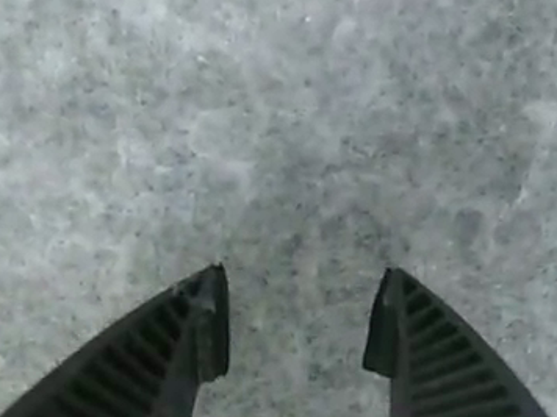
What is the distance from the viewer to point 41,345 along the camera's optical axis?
0.13 m

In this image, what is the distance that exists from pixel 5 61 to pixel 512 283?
0.10 m

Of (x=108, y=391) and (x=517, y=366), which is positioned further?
(x=517, y=366)

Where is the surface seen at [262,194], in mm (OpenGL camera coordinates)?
(-3, 3, -133)

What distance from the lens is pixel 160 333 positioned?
0.11 m

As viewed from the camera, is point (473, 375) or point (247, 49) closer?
point (473, 375)

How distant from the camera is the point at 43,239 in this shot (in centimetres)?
12.8

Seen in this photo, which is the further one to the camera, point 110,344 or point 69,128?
point 69,128

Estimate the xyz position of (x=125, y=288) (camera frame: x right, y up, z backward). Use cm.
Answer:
(-2.8, -1.5, -13.1)

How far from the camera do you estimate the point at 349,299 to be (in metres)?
0.14

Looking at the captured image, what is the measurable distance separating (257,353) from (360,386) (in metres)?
0.02

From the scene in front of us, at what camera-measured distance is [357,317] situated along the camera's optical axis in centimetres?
13.9

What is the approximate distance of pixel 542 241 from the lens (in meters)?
0.14

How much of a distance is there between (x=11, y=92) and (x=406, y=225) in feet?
0.25

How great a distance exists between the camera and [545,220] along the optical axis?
0.474 feet

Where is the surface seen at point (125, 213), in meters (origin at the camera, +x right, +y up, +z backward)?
(-0.028, -0.001, -0.129)

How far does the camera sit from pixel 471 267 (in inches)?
5.62

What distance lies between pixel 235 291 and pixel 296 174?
2.5 centimetres

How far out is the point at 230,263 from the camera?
0.439ft

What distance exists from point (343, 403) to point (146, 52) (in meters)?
0.08

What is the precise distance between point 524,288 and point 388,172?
0.04 meters

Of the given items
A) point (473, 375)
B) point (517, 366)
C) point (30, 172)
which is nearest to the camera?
point (473, 375)

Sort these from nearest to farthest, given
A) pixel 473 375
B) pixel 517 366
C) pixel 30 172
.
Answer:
1. pixel 473 375
2. pixel 30 172
3. pixel 517 366
